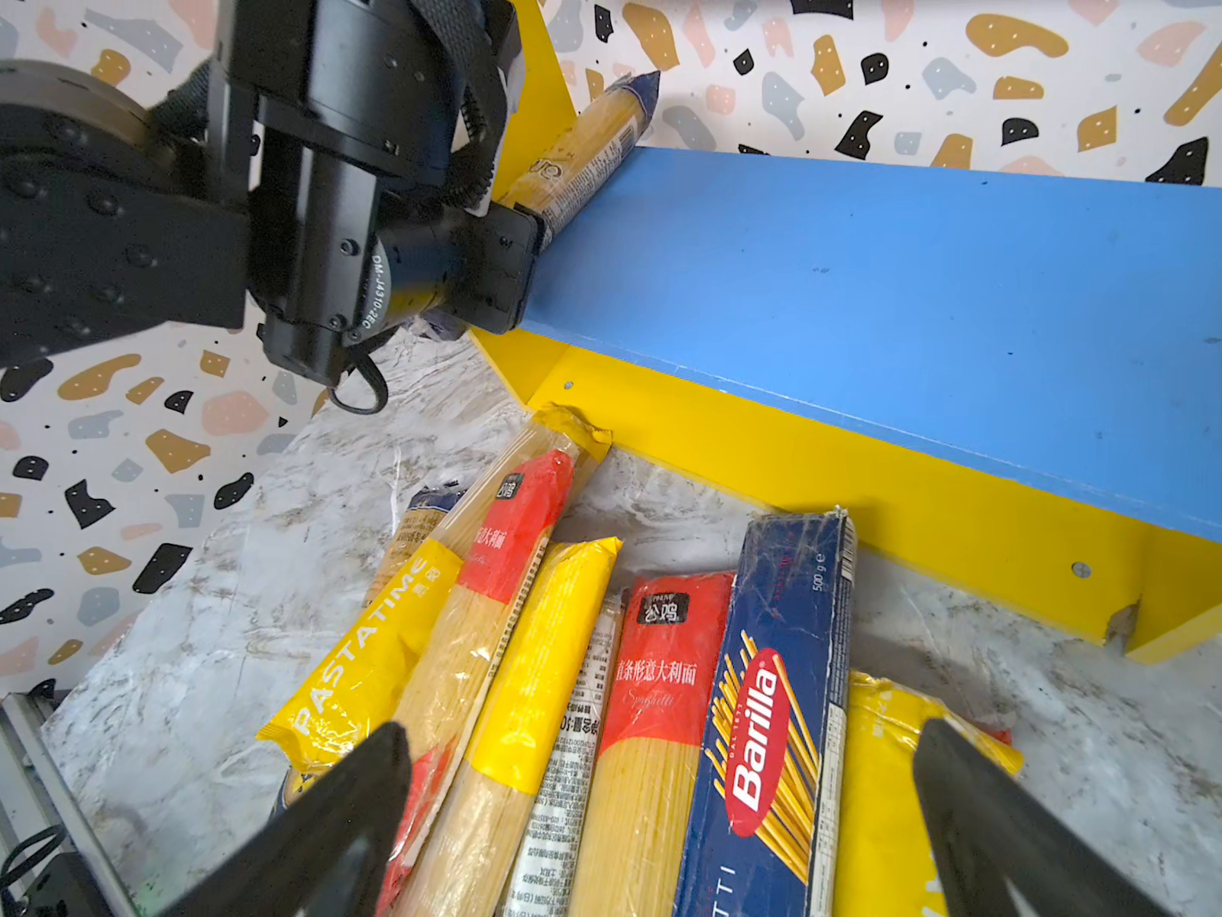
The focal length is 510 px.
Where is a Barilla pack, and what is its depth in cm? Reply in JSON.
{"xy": [758, 864], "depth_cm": 23.0}
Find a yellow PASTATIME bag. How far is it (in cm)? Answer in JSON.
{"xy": [885, 857], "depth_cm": 23.9}
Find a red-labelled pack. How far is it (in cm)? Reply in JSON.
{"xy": [677, 606], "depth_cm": 34.1}
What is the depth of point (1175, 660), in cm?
29.2
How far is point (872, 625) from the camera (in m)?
0.342
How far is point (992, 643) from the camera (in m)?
0.319
